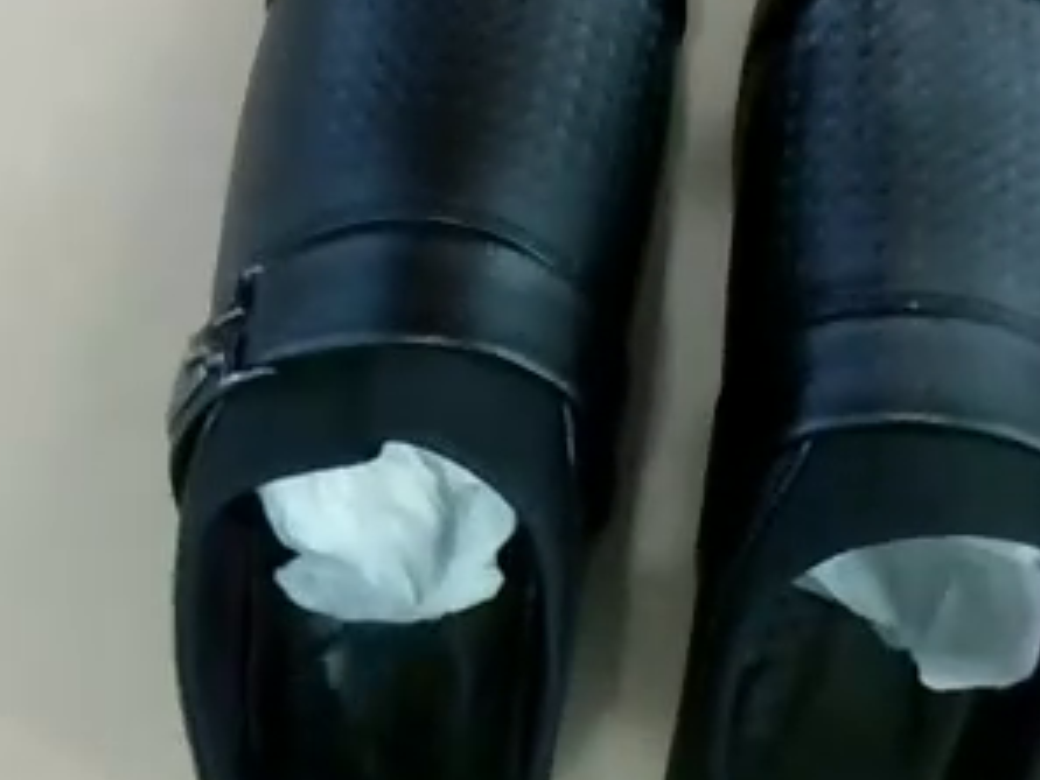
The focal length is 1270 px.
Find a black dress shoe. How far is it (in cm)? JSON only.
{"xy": [453, 127], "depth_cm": 20.9}
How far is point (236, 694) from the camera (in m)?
0.225
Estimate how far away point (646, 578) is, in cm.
29.3
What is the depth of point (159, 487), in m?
0.296
